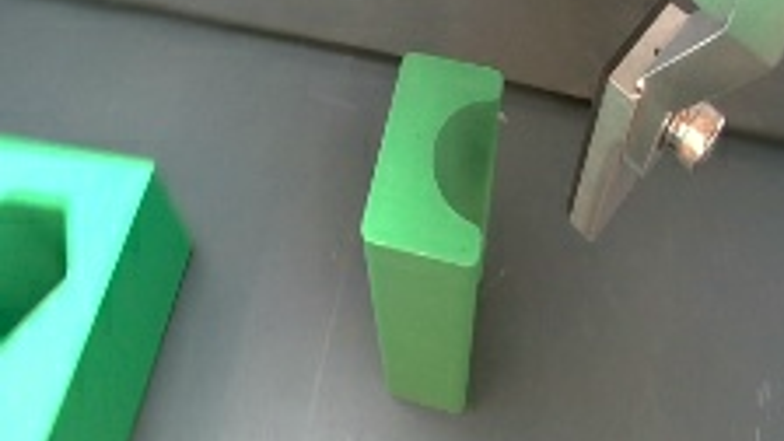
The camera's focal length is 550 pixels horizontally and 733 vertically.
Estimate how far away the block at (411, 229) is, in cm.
16.2
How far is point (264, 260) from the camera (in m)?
0.269
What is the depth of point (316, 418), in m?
0.236
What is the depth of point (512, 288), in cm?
26.4
